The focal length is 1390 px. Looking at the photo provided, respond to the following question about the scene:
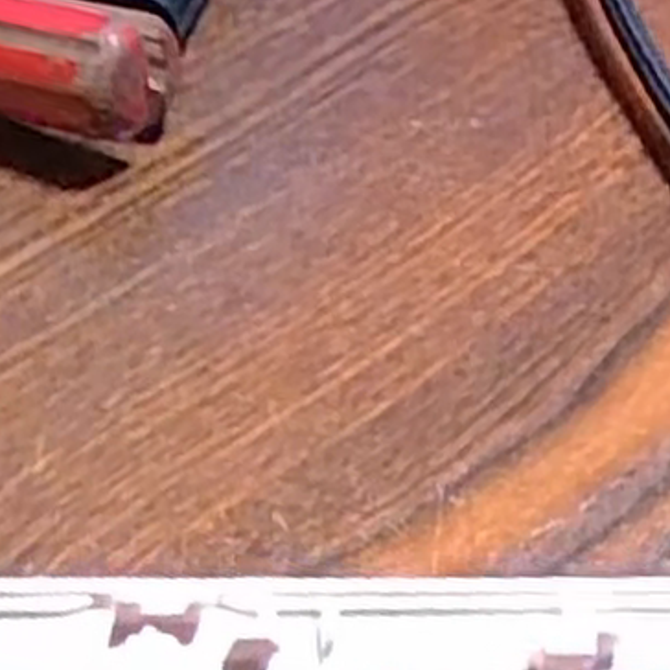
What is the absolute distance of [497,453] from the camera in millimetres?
201

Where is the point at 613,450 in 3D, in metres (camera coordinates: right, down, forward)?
(0.040, 0.017, 0.201)

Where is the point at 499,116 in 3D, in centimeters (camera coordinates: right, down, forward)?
(3.1, -4.1, 25.7)

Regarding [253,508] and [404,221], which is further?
[404,221]

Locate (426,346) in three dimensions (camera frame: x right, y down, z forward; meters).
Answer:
(0.014, 0.002, 0.215)

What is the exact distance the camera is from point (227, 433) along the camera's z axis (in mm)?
204

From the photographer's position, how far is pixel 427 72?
0.876ft

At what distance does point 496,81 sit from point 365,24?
32 millimetres

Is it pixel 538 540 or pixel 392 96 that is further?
pixel 392 96

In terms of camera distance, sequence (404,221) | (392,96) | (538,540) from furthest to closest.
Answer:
(392,96) → (404,221) → (538,540)

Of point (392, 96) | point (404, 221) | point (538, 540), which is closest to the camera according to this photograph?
point (538, 540)

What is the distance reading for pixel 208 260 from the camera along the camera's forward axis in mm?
230

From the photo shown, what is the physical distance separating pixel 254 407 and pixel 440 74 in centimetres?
9.1

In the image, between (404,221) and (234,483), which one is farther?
(404,221)

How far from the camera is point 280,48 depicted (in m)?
0.27

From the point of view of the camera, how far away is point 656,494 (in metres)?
0.20

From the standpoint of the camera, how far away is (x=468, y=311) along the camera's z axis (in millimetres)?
221

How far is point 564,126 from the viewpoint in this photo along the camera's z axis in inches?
10.05

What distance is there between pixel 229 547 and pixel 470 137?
9.9 cm

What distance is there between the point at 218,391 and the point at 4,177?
0.06 metres

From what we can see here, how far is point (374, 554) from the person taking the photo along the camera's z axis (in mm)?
189

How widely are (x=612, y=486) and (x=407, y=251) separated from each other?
0.186 feet
